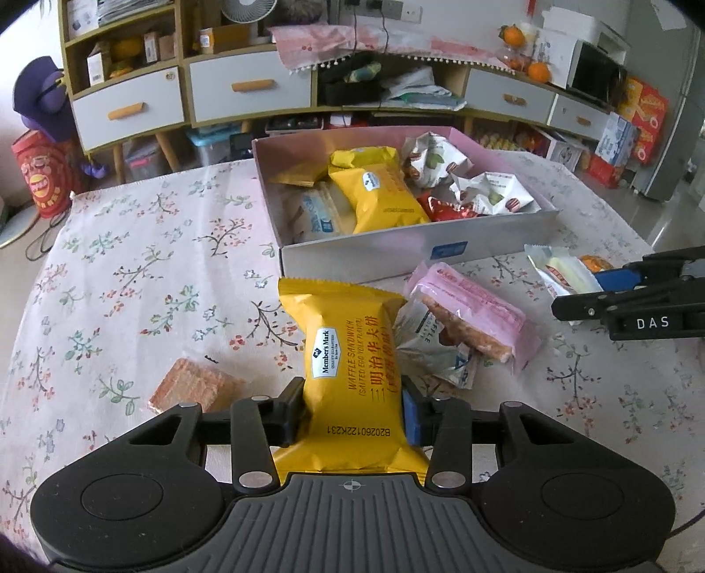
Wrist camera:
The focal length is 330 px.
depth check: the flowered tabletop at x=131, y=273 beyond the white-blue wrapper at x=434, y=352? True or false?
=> true
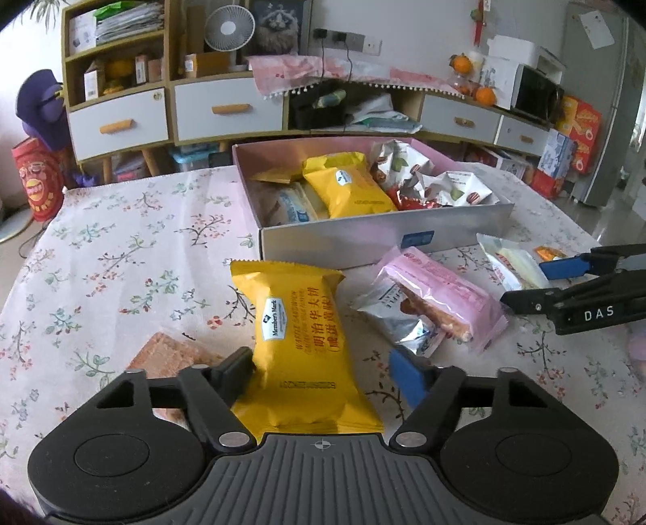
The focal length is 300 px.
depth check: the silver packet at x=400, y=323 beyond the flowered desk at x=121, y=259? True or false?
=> false
